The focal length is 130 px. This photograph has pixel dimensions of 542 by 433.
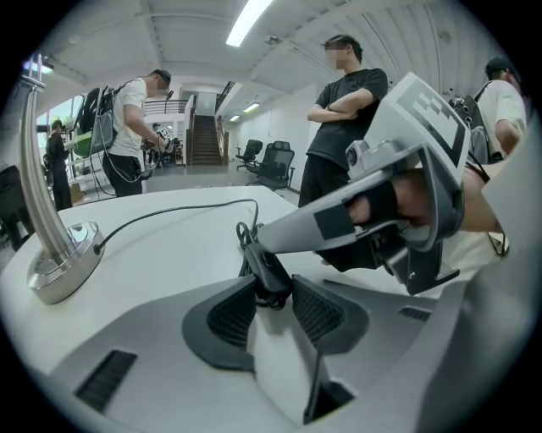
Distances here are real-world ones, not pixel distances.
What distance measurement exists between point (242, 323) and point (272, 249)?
0.060 metres

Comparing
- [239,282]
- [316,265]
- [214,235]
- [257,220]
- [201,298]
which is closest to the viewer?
[201,298]

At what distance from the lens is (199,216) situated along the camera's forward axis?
0.230 m

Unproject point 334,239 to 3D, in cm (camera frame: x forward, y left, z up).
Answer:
(7.4, -4.0, -1.5)

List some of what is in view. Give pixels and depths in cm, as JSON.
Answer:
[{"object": "black in-line switch", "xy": [269, 270], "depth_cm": 10.1}]

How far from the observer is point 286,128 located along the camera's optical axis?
298.1cm

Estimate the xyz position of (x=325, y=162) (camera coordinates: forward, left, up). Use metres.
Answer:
(0.626, -0.294, 0.281)

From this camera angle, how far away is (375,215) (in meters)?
0.069

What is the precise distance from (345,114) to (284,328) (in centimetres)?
80.7

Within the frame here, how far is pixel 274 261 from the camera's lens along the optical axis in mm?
105

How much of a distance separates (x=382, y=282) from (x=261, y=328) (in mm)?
170

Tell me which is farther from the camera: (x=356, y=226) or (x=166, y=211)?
(x=166, y=211)

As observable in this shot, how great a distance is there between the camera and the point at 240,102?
11.209 feet

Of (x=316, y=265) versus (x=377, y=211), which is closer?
(x=377, y=211)

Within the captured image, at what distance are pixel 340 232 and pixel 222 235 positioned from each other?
167 mm

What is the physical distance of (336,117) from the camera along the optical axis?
20.41 inches

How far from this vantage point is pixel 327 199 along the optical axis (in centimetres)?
7.5

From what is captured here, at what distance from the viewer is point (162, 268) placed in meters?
0.116
